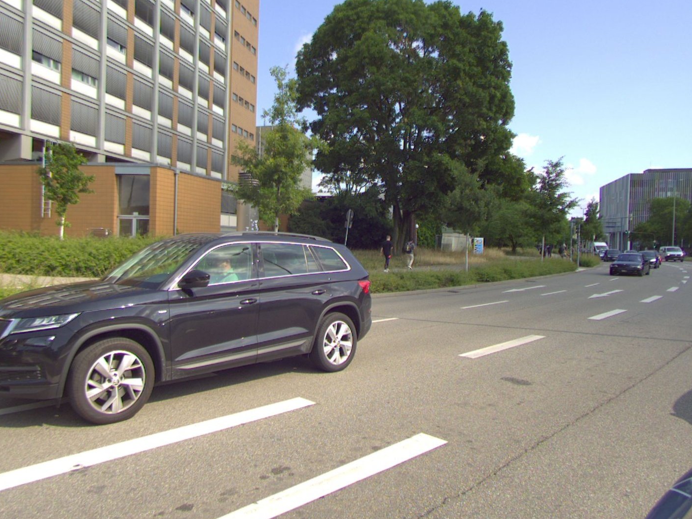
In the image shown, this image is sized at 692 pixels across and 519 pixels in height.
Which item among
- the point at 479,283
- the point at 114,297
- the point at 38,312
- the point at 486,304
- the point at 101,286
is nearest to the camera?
the point at 38,312

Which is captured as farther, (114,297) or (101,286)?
(101,286)

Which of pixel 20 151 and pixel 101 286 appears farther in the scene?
pixel 20 151

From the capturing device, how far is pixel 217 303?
473cm

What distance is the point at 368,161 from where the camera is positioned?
106 feet

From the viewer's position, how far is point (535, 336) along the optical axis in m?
9.01

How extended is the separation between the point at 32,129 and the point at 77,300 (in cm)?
3310

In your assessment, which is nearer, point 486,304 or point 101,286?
point 101,286

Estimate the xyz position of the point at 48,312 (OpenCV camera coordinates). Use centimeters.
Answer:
(-247, 42, 384)

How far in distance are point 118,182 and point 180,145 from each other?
23332 millimetres

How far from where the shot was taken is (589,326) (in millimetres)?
10355

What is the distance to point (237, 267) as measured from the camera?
5.42 m

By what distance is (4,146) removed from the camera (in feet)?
95.9

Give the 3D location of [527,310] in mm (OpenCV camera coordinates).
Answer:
(4404, 1198, 12627)

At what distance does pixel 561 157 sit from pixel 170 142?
33.3 meters

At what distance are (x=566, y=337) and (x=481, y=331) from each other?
4.55 ft

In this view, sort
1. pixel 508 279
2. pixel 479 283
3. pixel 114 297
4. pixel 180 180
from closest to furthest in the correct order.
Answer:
pixel 114 297 → pixel 479 283 → pixel 508 279 → pixel 180 180

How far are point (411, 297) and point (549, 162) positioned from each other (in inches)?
806

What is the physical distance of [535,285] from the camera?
857 inches

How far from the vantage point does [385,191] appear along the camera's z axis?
33.1 metres

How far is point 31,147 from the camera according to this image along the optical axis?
32075mm

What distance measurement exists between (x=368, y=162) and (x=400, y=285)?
1641 centimetres

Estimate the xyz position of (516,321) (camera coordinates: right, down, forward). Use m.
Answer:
(3.58, 1.25, 10.91)
